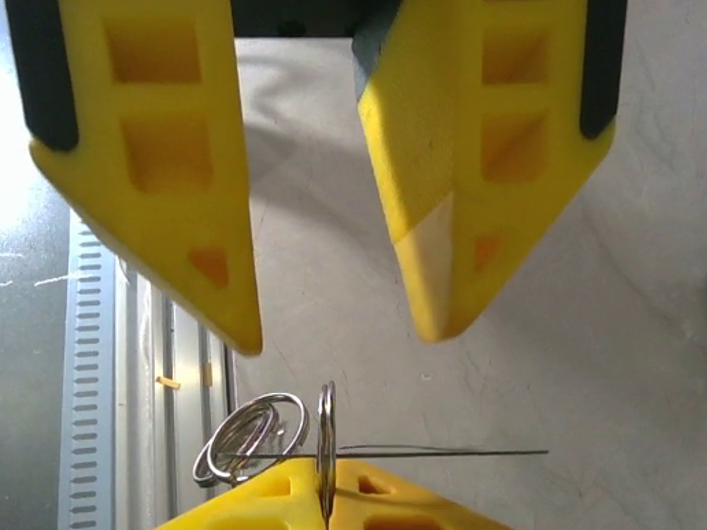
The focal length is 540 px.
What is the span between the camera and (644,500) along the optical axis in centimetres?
46.0

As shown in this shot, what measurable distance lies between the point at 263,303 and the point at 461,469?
0.217 metres

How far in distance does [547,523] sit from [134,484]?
1.097 ft

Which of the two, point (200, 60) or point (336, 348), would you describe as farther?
point (336, 348)

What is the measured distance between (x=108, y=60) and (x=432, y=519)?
0.233ft

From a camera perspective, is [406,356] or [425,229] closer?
[425,229]

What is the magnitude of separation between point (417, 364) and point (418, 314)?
15.16 inches

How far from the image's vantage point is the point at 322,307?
474mm

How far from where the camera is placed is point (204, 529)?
0.067 meters

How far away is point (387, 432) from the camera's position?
44.6 centimetres

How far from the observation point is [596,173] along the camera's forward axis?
570 millimetres

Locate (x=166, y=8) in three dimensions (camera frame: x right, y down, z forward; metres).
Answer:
(-0.022, -0.031, 0.064)

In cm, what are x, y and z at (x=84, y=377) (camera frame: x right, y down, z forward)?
(-22.0, 9.2, 42.1)

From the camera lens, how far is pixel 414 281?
0.318 feet

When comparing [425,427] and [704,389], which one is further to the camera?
[704,389]

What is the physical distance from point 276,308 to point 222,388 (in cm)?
8.2

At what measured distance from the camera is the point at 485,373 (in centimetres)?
47.7

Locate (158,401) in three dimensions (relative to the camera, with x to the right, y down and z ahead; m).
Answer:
(-0.159, 0.112, 0.424)

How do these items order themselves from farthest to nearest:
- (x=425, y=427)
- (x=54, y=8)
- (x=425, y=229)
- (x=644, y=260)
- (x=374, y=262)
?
(x=644, y=260), (x=374, y=262), (x=425, y=427), (x=425, y=229), (x=54, y=8)

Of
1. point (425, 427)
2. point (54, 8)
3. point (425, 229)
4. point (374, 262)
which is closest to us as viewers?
point (54, 8)

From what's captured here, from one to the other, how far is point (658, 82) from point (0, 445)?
0.740 m

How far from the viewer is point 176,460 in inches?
16.19

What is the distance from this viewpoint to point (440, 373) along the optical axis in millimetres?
471
